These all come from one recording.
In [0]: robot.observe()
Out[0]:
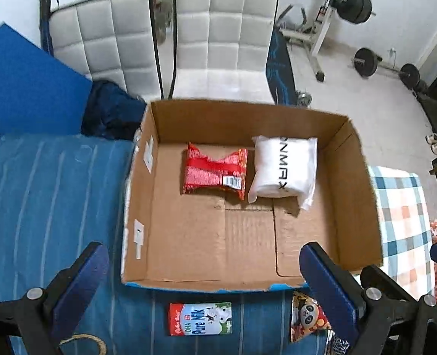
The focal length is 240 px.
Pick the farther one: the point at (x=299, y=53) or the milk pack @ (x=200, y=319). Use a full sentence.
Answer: Of the point at (x=299, y=53) and the milk pack @ (x=200, y=319), the one with the larger depth is the point at (x=299, y=53).
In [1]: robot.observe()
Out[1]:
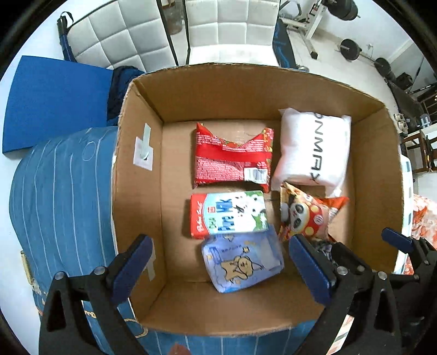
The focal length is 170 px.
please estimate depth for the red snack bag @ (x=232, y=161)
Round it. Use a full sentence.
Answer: The red snack bag @ (x=232, y=161) lies at roughly 19 centimeters from the camera.
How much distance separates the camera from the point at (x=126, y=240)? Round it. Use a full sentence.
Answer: Seen from the camera, the point at (x=126, y=240) lies at a depth of 14 centimeters.
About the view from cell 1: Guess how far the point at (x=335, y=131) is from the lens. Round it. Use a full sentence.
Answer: The camera is separated from the point at (x=335, y=131) by 17 centimeters.
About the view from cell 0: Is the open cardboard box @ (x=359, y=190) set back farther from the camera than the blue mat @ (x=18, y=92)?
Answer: nope
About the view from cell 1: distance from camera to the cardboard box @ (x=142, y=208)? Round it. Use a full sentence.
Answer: The image puts the cardboard box @ (x=142, y=208) at a depth of 17 centimeters.
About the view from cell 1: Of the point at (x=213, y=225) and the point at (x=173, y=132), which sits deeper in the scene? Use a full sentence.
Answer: Depth comparison of the point at (x=213, y=225) and the point at (x=173, y=132): the farther is the point at (x=173, y=132).
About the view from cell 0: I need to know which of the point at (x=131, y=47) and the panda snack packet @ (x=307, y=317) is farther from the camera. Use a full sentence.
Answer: Of the point at (x=131, y=47) and the panda snack packet @ (x=307, y=317), the one sitting further away is the point at (x=131, y=47).
